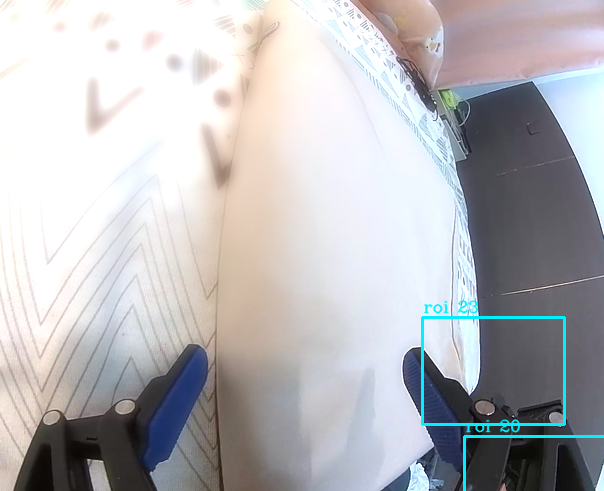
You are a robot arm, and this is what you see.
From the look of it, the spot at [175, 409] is 7.6 centimetres from the camera.
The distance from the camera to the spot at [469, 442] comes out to 5.6 centimetres.
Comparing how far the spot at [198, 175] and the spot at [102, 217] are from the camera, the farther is the spot at [198, 175].
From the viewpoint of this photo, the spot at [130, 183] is 11.4 centimetres away.
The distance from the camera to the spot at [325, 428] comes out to 13.1 centimetres.
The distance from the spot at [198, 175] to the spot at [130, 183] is 4.0 centimetres.
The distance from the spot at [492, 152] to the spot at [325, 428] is 183.4 centimetres.
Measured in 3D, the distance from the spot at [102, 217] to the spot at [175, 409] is 8.4 centimetres.
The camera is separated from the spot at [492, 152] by 139.5 centimetres.
